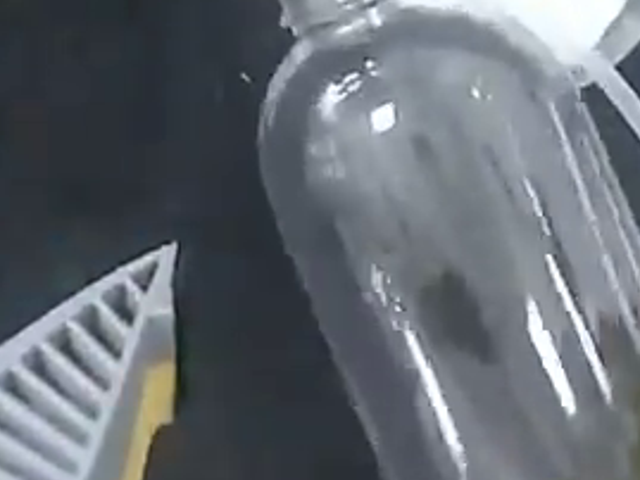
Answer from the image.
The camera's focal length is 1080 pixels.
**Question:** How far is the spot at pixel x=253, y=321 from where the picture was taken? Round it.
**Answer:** ~7 inches.

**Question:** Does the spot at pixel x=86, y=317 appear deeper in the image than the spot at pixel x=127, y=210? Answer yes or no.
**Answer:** No.

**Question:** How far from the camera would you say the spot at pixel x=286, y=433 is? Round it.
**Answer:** ~7 inches.

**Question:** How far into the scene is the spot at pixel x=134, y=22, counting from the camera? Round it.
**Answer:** ~6 inches.

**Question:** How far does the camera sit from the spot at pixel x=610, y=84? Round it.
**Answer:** ~6 inches.

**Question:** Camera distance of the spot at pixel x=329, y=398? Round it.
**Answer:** ~7 inches.

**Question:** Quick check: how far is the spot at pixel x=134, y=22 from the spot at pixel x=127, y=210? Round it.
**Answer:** ~1 inch.

